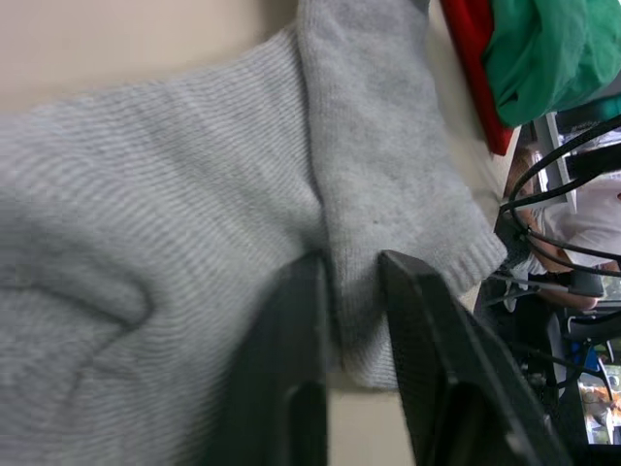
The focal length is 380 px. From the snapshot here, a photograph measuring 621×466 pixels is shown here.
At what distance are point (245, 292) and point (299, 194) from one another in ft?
0.101

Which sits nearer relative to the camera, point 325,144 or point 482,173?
point 325,144

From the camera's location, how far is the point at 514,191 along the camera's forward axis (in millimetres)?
302

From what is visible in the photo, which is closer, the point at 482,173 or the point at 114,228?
the point at 114,228

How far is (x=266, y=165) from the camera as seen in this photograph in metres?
0.091

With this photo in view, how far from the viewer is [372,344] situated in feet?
0.320

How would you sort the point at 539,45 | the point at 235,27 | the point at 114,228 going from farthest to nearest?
the point at 539,45
the point at 235,27
the point at 114,228

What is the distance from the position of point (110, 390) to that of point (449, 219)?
0.377 feet

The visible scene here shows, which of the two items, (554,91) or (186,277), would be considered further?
(554,91)

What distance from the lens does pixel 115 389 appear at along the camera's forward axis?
6.3 centimetres

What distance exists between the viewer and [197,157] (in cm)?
7.7

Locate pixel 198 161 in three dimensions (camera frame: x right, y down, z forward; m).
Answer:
(-0.022, -0.014, 0.077)

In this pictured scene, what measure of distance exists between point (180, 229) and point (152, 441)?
0.120 ft

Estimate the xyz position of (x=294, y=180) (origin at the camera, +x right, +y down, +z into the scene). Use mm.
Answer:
(-3, -13, 97)

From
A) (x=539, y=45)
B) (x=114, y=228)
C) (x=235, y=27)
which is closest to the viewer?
(x=114, y=228)

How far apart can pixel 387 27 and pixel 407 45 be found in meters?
0.019

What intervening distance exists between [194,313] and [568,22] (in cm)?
29.4

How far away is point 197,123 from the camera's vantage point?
0.077 meters

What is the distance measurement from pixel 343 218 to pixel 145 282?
5.2cm

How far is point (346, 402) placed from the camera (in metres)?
0.094

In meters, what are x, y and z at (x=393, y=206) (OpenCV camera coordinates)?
(0.026, -0.008, 0.116)

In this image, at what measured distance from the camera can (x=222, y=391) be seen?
64 mm

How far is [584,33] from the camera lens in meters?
0.246
